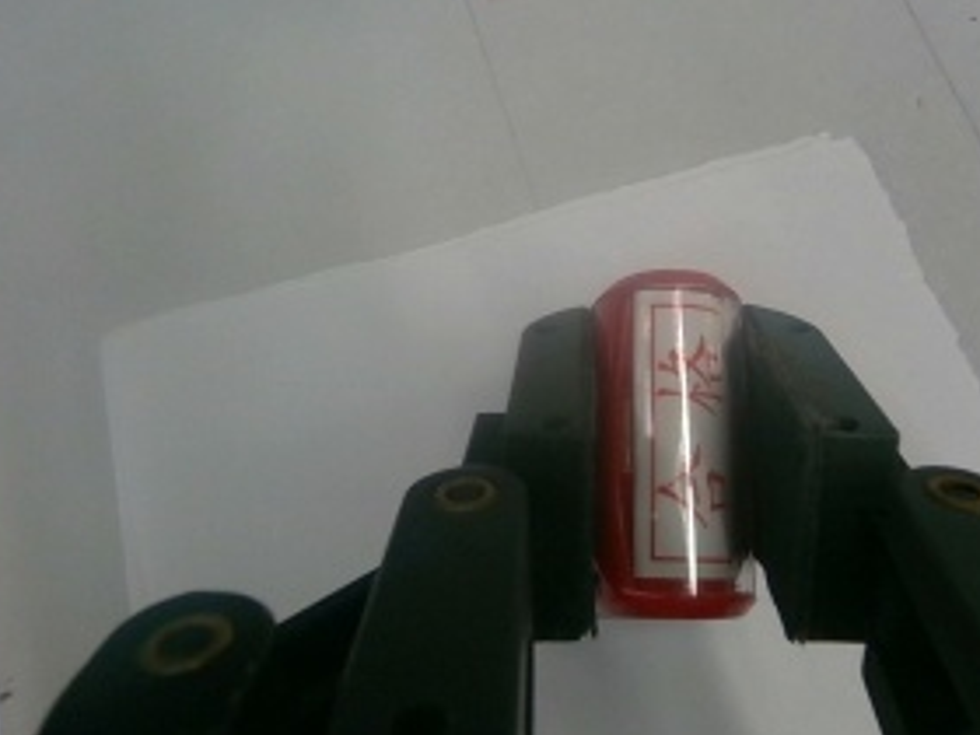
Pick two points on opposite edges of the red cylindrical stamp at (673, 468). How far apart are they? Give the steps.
Physical size ≈ 4.1 cm
Edge pixels: (671, 270), (675, 617)
Size in the image = √((675 − 671)² + (617 − 270)²) = 347 px
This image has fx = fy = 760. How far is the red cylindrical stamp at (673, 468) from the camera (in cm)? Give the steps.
Distance from the camera = focal length × physical size / size in the image = 760 × 4.1 / 347 = 9.0 cm
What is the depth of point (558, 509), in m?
0.075
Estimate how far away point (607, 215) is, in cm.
14.7
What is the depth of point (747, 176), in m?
0.150
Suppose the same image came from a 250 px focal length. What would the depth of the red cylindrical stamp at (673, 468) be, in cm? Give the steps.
Distance from the camera = focal length × physical size / size in the image = 250 × 4.1 / 347 = 3.0 cm
